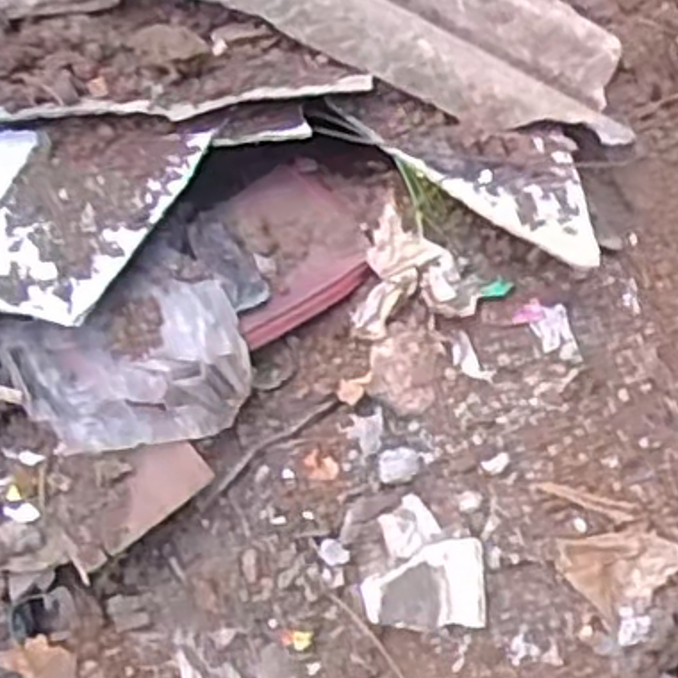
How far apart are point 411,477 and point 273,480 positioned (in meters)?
0.084

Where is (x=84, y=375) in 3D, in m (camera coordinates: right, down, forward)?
(-0.139, 0.020, 0.596)

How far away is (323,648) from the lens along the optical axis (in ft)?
2.041

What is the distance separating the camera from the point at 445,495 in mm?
653

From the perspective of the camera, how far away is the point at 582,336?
690mm

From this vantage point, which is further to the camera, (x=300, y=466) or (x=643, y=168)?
(x=643, y=168)

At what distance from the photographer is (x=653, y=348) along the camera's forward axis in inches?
27.76

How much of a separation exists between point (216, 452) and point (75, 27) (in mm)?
248

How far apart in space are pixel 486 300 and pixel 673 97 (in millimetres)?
212

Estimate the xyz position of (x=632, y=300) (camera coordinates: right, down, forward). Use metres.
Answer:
(0.189, -0.024, 0.709)

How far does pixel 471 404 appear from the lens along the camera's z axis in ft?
2.205

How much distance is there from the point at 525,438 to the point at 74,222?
0.295 meters

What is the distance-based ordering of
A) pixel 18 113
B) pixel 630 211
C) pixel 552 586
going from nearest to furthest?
pixel 18 113
pixel 552 586
pixel 630 211

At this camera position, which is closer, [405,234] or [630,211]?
[405,234]

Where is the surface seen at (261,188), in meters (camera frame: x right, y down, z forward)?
(-0.048, -0.094, 0.685)

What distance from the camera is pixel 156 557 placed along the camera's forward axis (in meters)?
0.639

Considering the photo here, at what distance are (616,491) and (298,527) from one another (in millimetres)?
200

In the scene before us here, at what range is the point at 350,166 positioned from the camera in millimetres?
709

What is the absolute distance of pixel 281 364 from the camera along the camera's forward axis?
647 millimetres

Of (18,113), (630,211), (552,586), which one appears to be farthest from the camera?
(630,211)

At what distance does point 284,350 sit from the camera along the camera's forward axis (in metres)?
0.648

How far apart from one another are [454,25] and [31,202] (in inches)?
10.92
